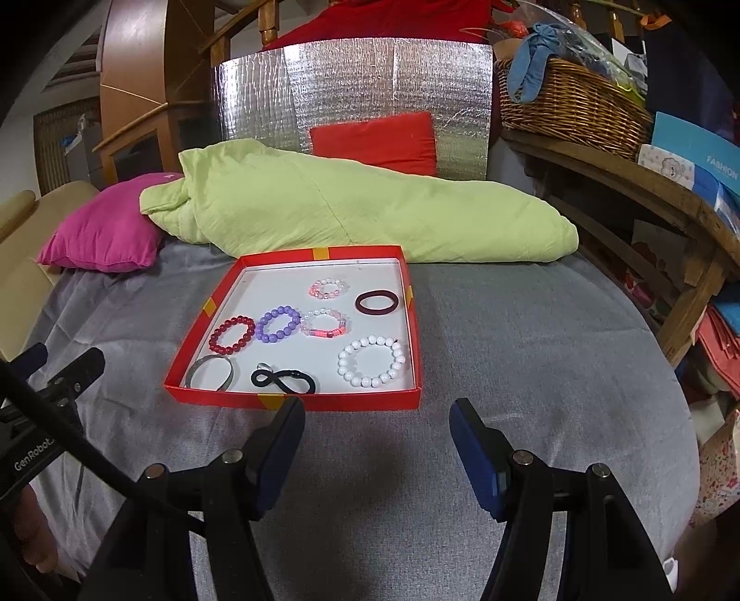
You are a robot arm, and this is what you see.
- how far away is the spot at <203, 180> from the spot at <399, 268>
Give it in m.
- Approximately 0.407 m
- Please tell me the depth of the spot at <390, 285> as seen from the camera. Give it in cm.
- Approximately 38.8 cm
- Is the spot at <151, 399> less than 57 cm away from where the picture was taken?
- Yes
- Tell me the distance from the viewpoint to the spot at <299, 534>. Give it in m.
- Approximately 0.164 m
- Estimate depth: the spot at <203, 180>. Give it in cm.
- Approximately 41.5 cm
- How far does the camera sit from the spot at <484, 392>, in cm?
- Approximately 25.7 cm
